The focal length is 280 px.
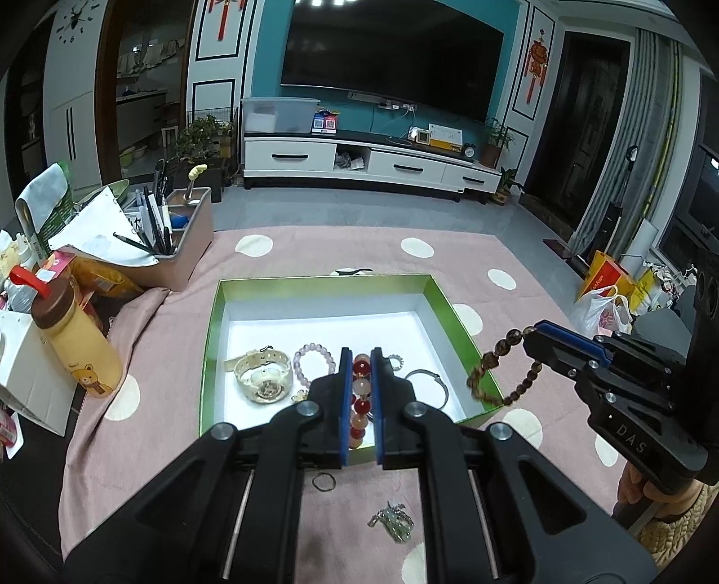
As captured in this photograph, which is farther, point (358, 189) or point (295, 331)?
point (358, 189)

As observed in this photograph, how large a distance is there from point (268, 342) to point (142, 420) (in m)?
0.19

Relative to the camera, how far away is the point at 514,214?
2.29 metres

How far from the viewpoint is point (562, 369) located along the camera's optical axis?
0.395 feet

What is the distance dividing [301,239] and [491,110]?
2353 millimetres

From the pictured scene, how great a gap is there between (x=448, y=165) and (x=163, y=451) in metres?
2.18

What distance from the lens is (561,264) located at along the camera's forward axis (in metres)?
1.68

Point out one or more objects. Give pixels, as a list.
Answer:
- red bead bracelet [360, 399]

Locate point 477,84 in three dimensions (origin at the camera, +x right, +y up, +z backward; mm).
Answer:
(964, 1640, -1661)

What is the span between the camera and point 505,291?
49.8cm

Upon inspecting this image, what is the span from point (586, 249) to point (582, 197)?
726 mm

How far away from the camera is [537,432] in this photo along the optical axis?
10.63 inches

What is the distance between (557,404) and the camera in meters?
0.30

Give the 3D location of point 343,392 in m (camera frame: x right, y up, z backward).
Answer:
(-0.006, -0.036, -0.089)

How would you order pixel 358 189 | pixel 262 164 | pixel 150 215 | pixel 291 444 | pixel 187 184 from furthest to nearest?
pixel 358 189
pixel 262 164
pixel 187 184
pixel 150 215
pixel 291 444

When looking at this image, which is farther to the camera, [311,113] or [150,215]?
[311,113]

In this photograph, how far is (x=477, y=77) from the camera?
161.5cm

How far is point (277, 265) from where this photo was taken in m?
0.45
